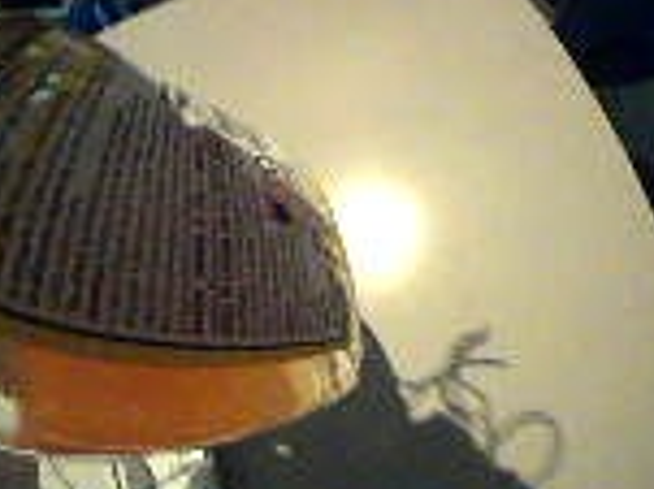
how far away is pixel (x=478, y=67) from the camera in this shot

30.8 cm

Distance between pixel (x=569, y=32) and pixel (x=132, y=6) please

248.5 cm

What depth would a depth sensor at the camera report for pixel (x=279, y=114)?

33.3 cm

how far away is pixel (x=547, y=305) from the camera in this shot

22.9 cm

